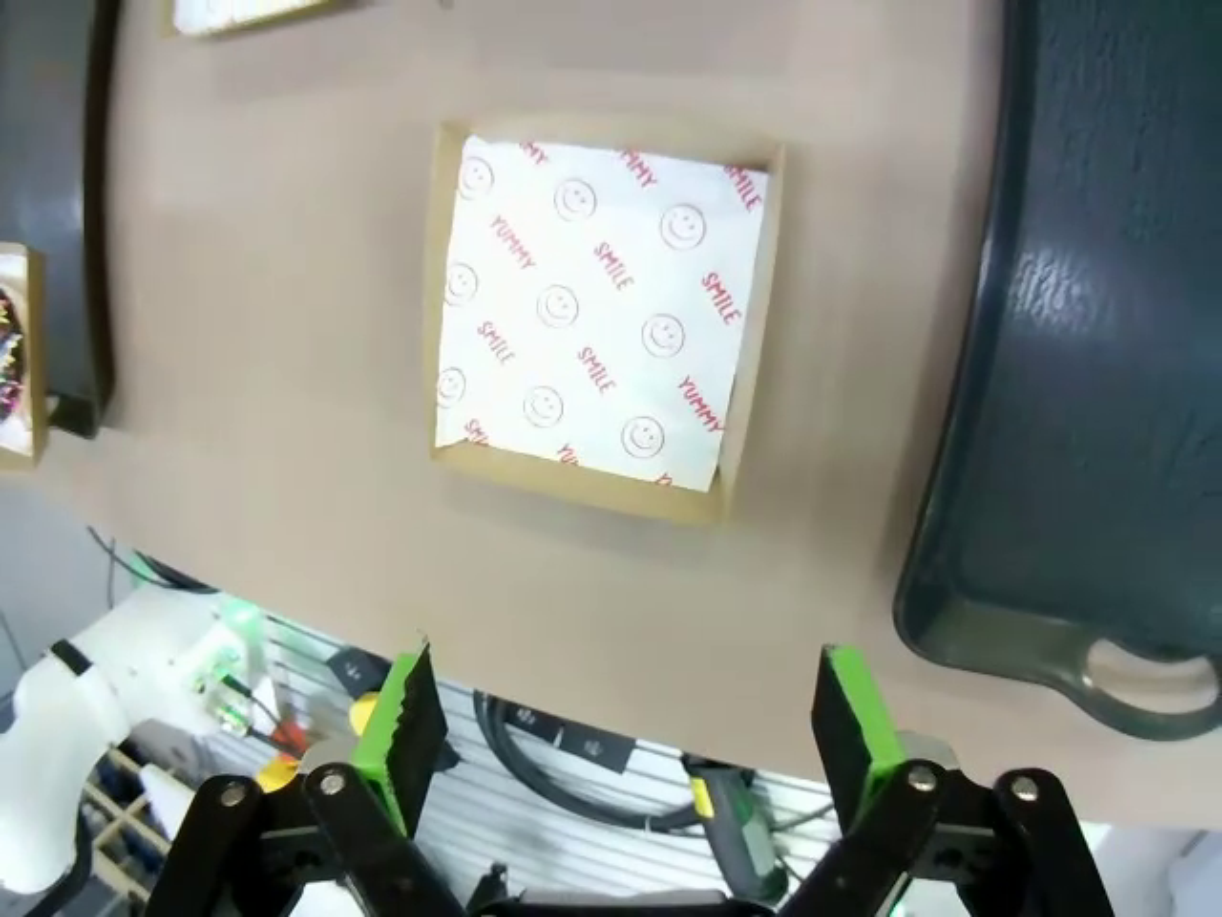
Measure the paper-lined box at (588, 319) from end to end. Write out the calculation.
Real size: about 15.3 cm
Edge pixels: (564, 497), (617, 117)
Size in pixels = sqrt((617 - 564)^2 + (497 - 117)^2) = 384 px
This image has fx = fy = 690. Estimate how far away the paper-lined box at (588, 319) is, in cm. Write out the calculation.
Distance = focal length * real size / size in pixels = 690 * 15.3 / 384 = 27.5 cm
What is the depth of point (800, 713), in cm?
31.5
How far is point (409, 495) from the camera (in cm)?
33.5
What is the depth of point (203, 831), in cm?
7.7
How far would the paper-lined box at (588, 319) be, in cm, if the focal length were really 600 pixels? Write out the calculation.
Distance = focal length * real size / size in pixels = 600 * 15.3 / 384 = 23.9 cm
